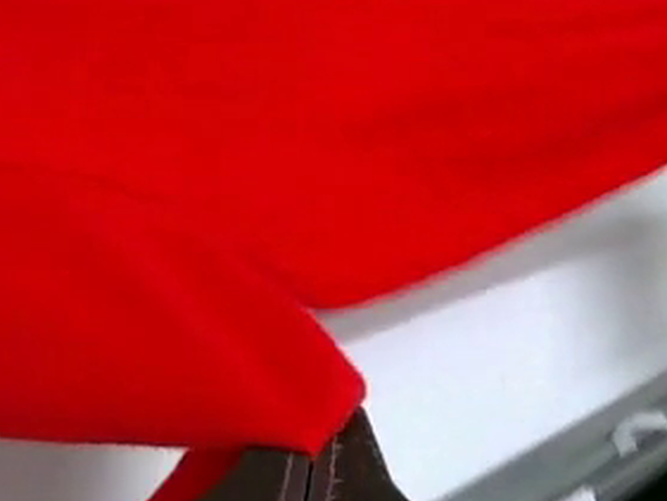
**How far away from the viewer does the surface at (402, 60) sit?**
39.2 centimeters

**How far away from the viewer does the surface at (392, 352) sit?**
44.6 centimeters

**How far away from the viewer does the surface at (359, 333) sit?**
43.4 centimeters

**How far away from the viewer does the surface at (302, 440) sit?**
12.2 centimeters

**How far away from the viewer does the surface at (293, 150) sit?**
36.9 centimeters

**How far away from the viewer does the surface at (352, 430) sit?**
12.6 centimeters

